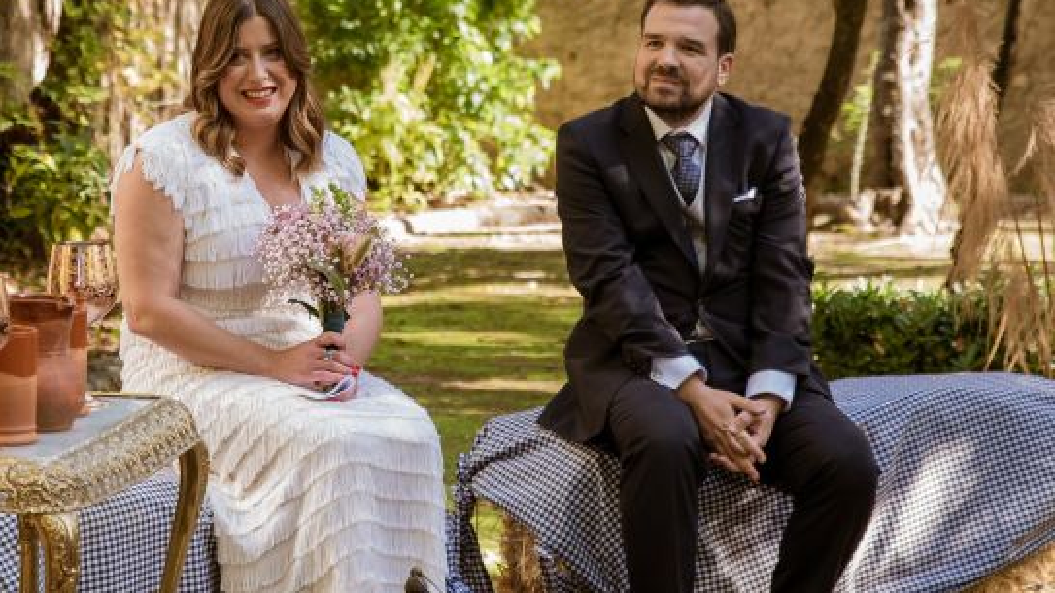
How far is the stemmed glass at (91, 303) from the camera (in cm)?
356.2
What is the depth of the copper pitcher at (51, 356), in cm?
321.5
